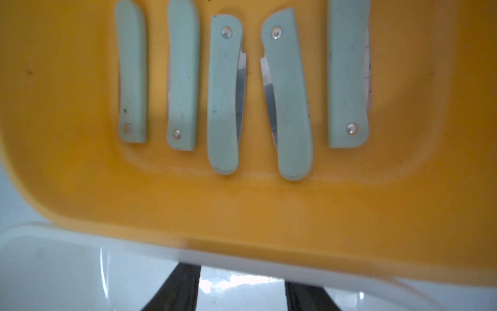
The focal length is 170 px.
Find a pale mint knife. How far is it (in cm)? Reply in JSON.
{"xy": [183, 26], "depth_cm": 11.3}
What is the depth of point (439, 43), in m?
0.094
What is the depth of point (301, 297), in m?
0.066
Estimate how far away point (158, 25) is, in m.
0.125
